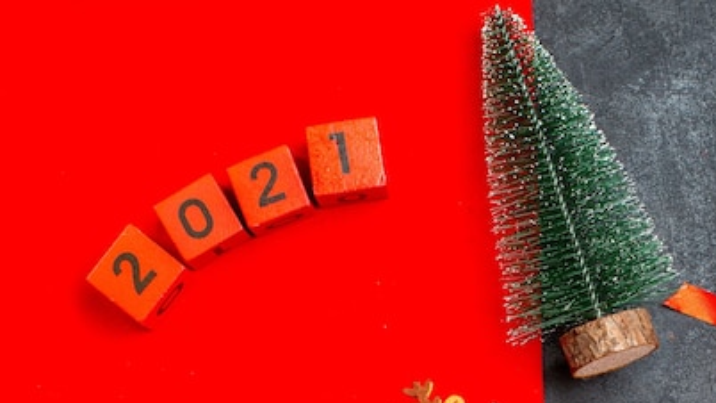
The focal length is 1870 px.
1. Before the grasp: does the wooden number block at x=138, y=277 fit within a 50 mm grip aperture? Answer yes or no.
yes
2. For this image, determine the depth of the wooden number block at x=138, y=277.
777 mm
